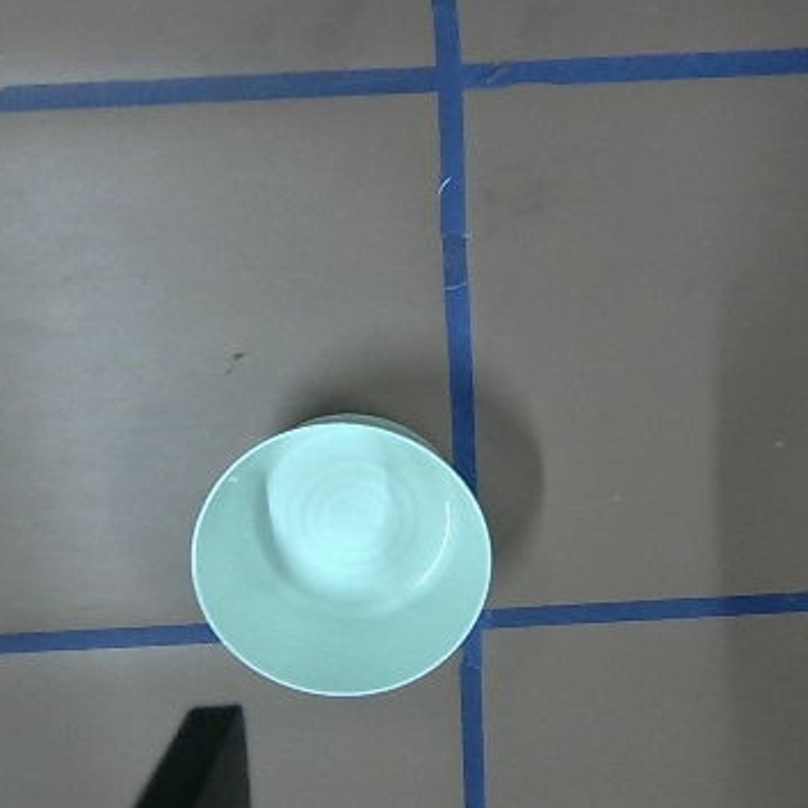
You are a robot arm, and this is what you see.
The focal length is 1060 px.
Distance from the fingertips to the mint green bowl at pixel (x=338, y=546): 31.8 cm.
